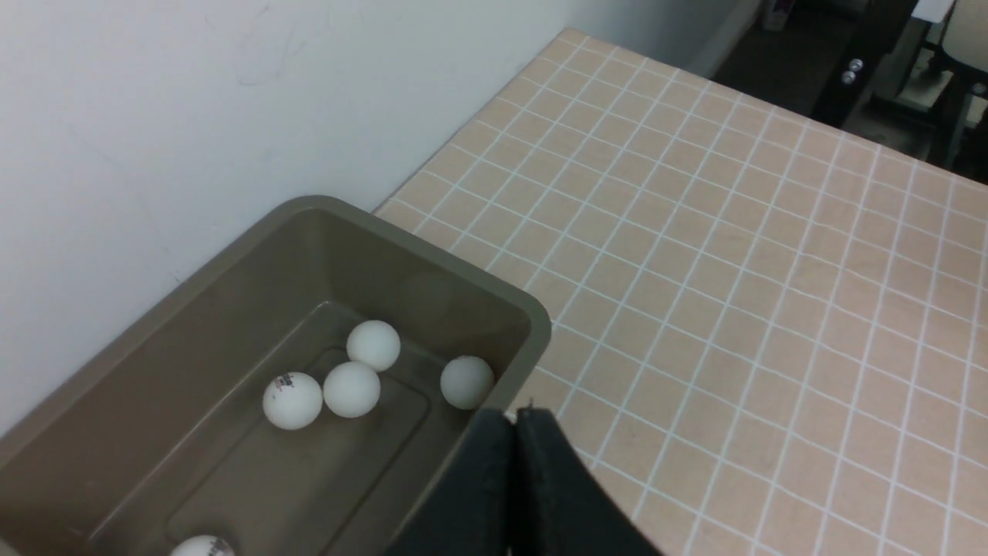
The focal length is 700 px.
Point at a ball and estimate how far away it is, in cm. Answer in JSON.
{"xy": [351, 387], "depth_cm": 49.0}
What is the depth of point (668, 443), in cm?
51.6
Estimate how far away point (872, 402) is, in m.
0.552
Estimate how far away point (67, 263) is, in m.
0.384
